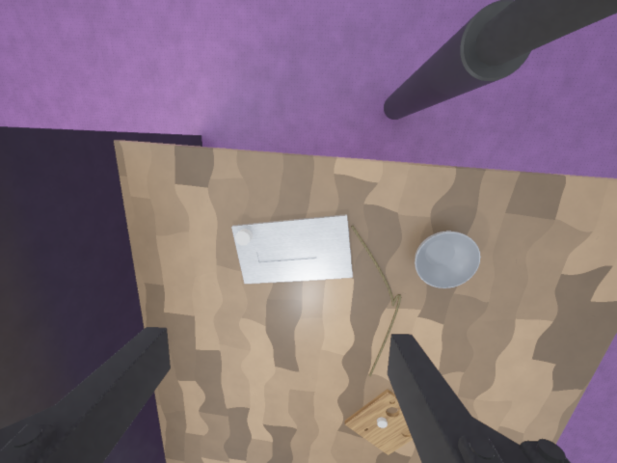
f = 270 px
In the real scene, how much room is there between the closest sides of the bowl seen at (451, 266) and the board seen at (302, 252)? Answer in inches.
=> 4 inches
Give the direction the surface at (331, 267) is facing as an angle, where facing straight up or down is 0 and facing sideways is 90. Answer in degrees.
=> 0°
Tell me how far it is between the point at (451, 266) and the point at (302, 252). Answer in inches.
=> 10 inches
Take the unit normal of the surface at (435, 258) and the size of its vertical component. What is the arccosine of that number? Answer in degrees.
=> 0°
